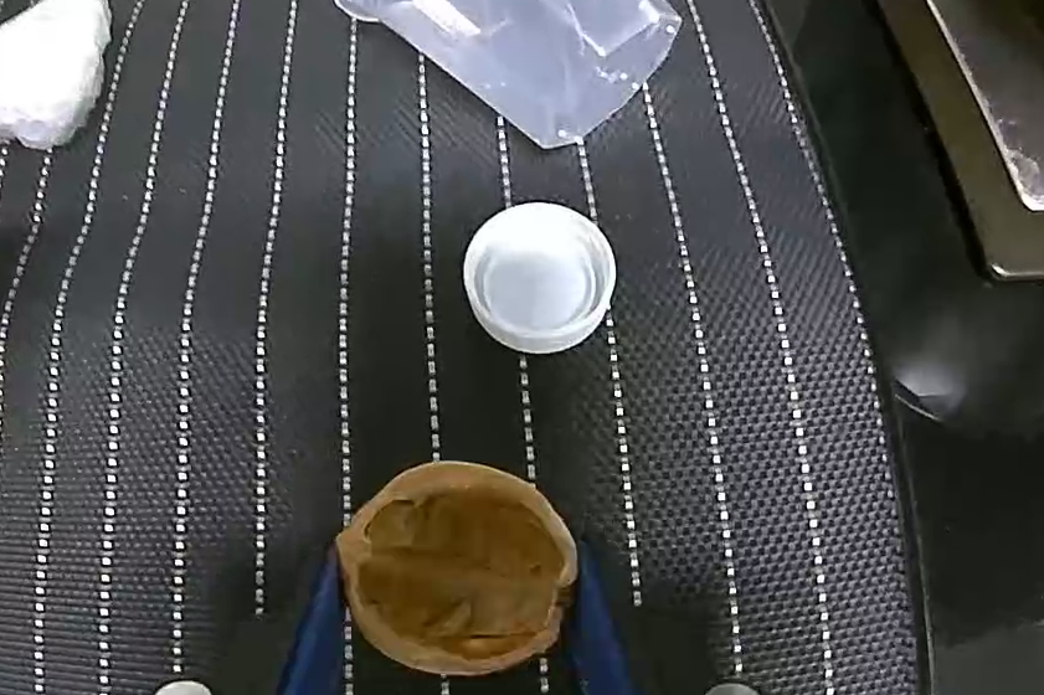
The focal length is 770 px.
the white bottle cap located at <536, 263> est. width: 3.2 cm.
